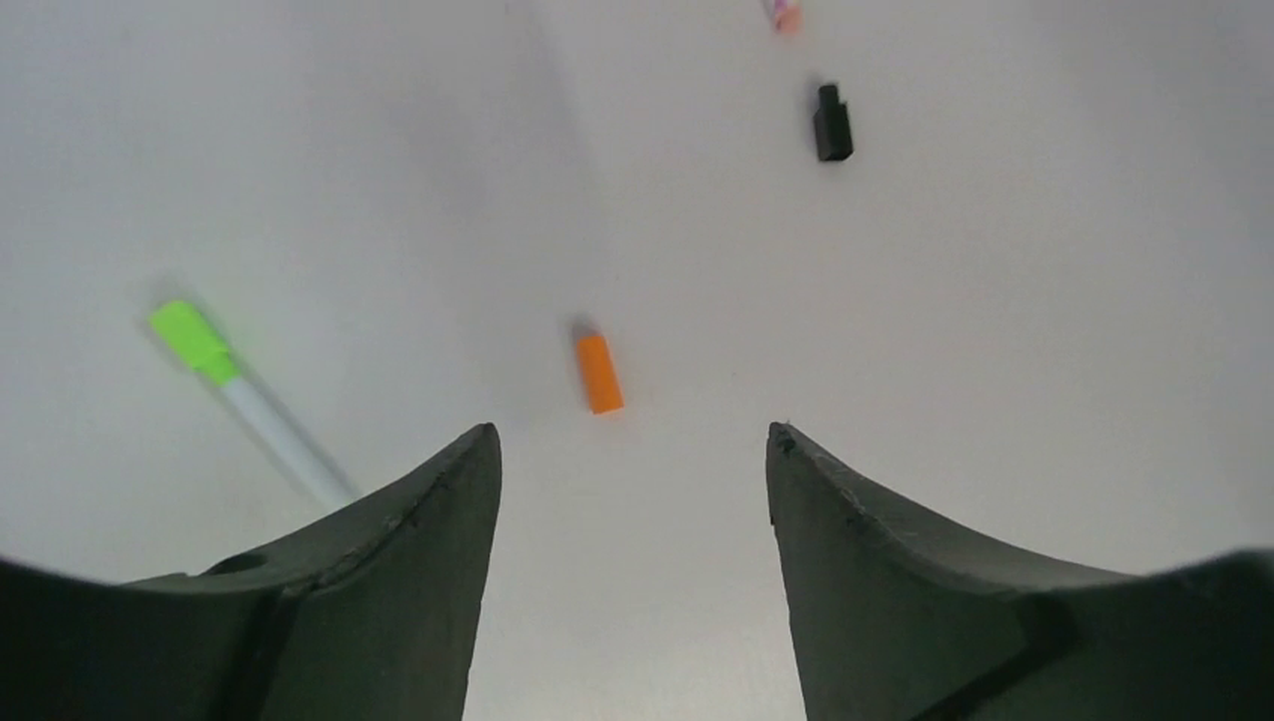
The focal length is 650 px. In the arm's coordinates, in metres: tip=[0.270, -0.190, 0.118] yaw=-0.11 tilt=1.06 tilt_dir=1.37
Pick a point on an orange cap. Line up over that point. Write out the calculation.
Orange cap: pixel (591, 349)
Where the gripper would land: (593, 455)
Error right in the image ~ -0.002 m
Error up in the image ~ 0.041 m
Image right, in the arm's axes = (cos(yaw), sin(yaw)) = (cos(-0.11), sin(-0.11)) = (0.994, -0.110)
Image up, in the arm's axes = (-sin(yaw), cos(yaw)) = (0.110, 0.994)
Move = error right * image right + error up * image up = -0.002 * (0.994, -0.110) + 0.041 * (0.110, 0.994) = (0.003, 0.041) m
Goal = tip + move = (0.270, -0.190) + (0.003, 0.041) = (0.273, -0.149) m
Distance to move = sqrt(0.003**2 + 0.041**2) = 0.041 m
Already lined up (within 0.02 m)? 0.041 >= 0.02, so no
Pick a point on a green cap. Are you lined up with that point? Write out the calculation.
Green cap: pixel (179, 323)
Where the gripper would land: (593, 455)
Error right in the image ~ -0.151 m
Error up in the image ~ 0.046 m
Image right, in the arm's axes = (cos(yaw), sin(yaw)) = (cos(-0.11), sin(-0.11)) = (0.994, -0.110)
Image up, in the arm's axes = (-sin(yaw), cos(yaw)) = (0.110, 0.994)
Move = error right * image right + error up * image up = -0.151 * (0.994, -0.110) + 0.046 * (0.110, 0.994) = (-0.145, 0.062) m
Goal = tip + move = (0.270, -0.190) + (-0.145, 0.062) = (0.125, -0.128) m
Distance to move = sqrt((-0.145)**2 + 0.062**2) = 0.158 m
Lined up (within 0.02 m)? 0.158 >= 0.02, so no
